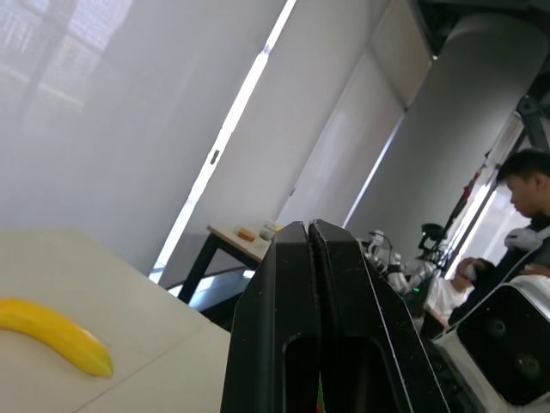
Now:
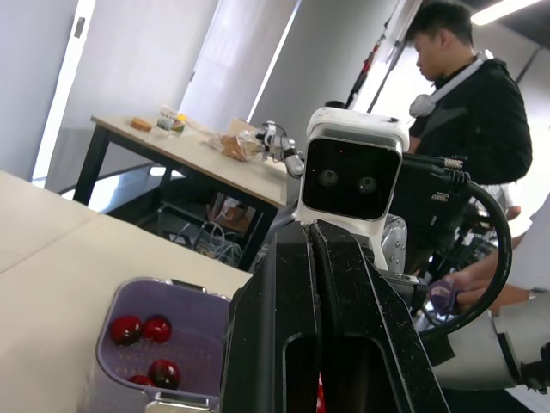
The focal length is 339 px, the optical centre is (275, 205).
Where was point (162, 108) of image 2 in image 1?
[266, 221]
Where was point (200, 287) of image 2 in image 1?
out of view
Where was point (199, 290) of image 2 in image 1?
out of view
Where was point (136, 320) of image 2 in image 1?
out of view
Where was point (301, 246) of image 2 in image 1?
on the gripper
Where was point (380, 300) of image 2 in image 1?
on the gripper
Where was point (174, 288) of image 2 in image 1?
out of view
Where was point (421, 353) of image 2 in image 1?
on the gripper
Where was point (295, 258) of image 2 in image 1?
on the gripper
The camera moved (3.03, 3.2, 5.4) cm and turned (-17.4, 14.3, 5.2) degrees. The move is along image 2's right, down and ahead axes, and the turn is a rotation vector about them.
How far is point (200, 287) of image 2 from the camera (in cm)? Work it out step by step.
Same point in image 1: out of view, so can't triangulate
Depth ≈ 39.3 cm
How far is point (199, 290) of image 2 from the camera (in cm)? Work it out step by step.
Same point in image 1: out of view, so can't triangulate
Depth ≈ 39.0 cm
